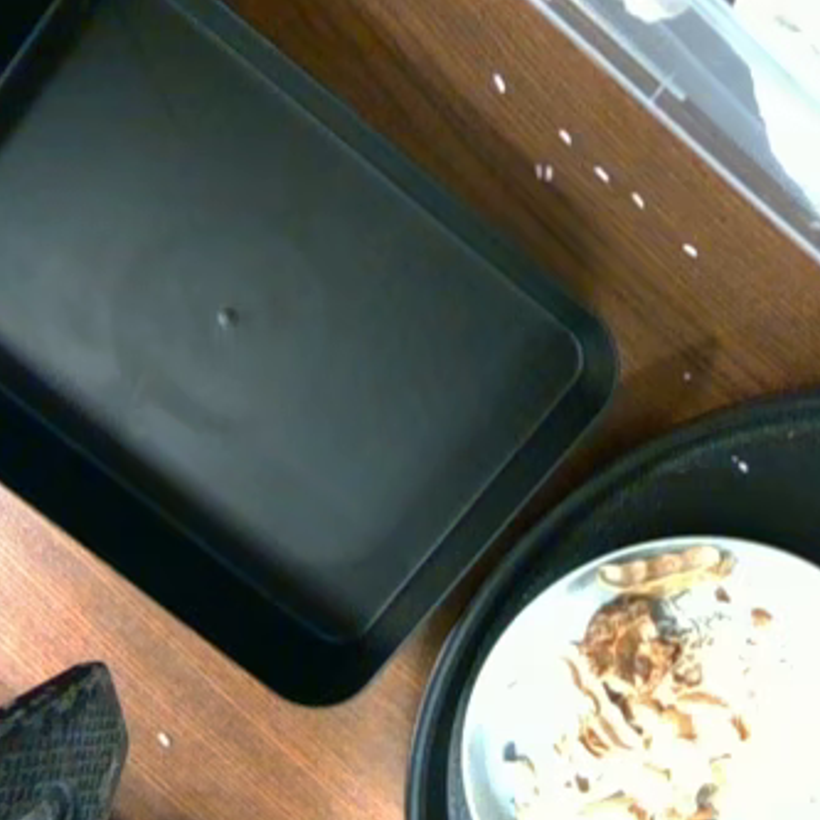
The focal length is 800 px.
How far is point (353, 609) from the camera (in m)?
0.34
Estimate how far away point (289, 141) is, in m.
0.32
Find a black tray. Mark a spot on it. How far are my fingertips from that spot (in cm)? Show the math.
Where the fingertips would meet: at (507, 703), depth ~ 9.5 cm
Black tray: at (112, 247), depth ~ 32.3 cm
Ahead = object depth - fingertip depth = 32.3 - 9.5 = 22.8 cm
Right of the fingertips ~ -16.3 cm
Down from the fingertips ~ -10.4 cm
Total distance = sqrt(ahead**2 + right**2 + down**2) = sqrt(22.8**2 + (-16.3)**2 + (-10.4)**2) = 29.9 cm
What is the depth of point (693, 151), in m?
0.32
